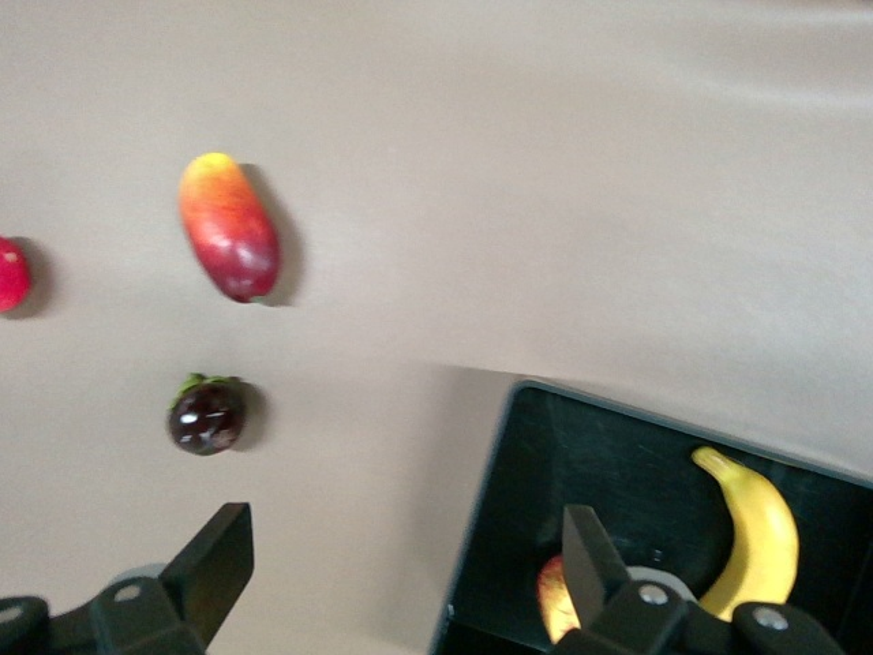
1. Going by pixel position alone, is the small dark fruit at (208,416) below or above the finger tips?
above
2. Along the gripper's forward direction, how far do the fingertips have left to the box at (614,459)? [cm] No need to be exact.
26cm
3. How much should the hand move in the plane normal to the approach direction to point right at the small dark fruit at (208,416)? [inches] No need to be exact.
7in to the left, then 1in down
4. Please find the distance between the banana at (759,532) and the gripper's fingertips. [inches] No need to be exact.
13in
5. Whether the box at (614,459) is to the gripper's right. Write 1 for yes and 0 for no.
1
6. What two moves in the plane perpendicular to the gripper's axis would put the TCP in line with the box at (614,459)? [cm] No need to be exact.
15cm to the right, then 6cm down
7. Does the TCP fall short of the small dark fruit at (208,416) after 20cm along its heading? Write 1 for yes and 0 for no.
1
